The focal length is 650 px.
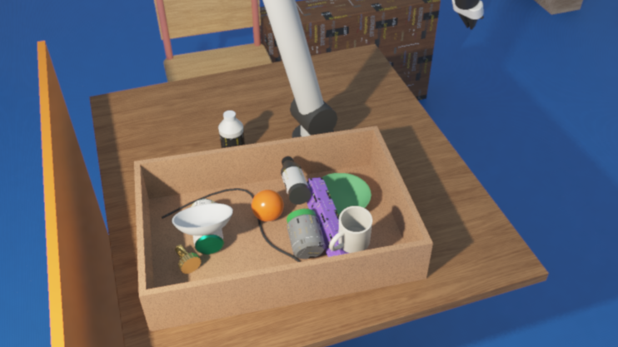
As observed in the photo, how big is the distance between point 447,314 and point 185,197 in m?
1.179

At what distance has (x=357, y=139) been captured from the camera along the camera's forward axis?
1625 millimetres

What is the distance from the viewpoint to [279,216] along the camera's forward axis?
1560 millimetres

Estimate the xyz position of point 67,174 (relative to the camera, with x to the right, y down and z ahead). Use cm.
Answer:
(-60.1, 0.2, 161.9)

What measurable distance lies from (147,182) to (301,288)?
0.489m

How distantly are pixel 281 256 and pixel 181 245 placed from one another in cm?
22.4

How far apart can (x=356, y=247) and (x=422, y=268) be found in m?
0.155

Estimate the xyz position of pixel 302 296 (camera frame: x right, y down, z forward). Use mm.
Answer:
(-13, 261, 1366)

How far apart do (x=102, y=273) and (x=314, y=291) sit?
0.780 meters

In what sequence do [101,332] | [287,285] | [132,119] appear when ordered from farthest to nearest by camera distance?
1. [132,119]
2. [101,332]
3. [287,285]

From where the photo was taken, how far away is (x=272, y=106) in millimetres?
1884

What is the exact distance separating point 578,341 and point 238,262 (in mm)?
1413

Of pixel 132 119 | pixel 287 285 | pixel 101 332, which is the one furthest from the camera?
pixel 132 119

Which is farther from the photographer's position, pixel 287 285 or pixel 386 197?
pixel 386 197

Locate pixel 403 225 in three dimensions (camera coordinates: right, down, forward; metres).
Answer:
(0.218, 0.119, 1.484)

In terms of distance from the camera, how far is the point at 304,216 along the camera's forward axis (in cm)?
142.2

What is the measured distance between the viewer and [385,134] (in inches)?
70.47

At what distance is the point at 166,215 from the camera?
61.32 inches

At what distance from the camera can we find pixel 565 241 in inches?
101.78

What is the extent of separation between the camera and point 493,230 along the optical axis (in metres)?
1.525

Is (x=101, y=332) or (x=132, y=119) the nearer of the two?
(x=101, y=332)

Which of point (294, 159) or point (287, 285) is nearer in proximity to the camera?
point (287, 285)

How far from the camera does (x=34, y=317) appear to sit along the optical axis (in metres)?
2.343
